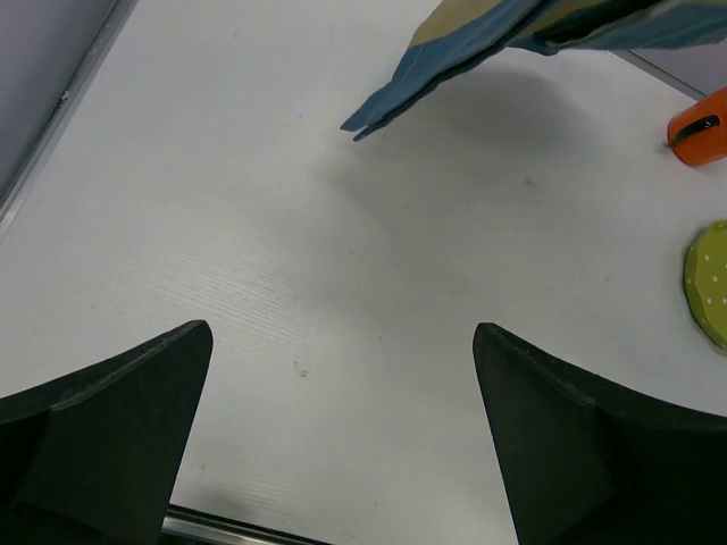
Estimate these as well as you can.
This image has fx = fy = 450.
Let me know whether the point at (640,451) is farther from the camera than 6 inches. No.
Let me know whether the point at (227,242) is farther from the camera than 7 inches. Yes.
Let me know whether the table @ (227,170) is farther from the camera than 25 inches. No.
